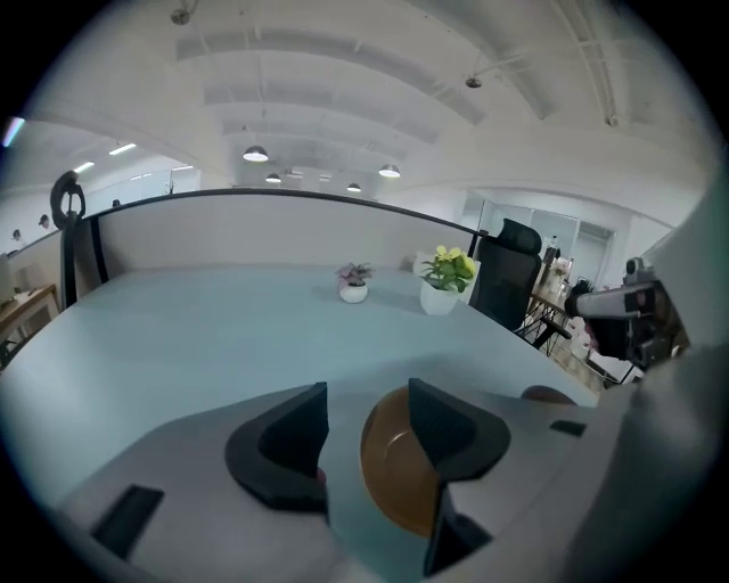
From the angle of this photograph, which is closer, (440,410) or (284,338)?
(440,410)

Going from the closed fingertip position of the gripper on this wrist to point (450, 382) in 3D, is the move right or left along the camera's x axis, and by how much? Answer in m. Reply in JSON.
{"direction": "right", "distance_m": 0.105}

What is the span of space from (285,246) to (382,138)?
489.1cm

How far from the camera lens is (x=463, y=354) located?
0.264 m

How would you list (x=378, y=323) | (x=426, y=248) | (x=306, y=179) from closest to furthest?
(x=378, y=323)
(x=426, y=248)
(x=306, y=179)

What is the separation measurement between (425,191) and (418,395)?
506.4 cm

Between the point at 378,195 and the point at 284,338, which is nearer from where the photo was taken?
the point at 284,338

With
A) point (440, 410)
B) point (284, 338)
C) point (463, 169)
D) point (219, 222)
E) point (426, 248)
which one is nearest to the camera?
point (440, 410)

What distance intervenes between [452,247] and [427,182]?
13.505ft

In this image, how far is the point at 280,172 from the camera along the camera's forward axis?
4.319 meters

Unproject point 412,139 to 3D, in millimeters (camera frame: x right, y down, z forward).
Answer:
(1129, -3870, 3366)

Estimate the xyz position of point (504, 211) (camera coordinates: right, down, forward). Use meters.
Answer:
(3.664, -2.222, 3.638)

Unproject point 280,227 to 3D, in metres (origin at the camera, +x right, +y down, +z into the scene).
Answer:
(-0.295, -0.225, 0.524)

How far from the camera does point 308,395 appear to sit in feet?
0.268

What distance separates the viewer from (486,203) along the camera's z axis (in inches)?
151.43

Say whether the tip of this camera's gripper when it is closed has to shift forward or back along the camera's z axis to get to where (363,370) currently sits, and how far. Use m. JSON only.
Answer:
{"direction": "forward", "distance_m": 0.101}

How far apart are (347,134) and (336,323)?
17.239 ft

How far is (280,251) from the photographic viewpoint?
55.6 centimetres

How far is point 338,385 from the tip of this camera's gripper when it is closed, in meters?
0.101

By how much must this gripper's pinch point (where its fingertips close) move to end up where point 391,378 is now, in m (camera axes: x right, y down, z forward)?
(0.022, 0.055, 0.094)

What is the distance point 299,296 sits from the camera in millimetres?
370

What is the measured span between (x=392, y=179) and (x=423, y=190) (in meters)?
1.471

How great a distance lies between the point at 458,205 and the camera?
347.7 centimetres

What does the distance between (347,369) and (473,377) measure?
18.4 centimetres

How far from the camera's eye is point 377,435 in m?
0.109

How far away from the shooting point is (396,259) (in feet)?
2.447
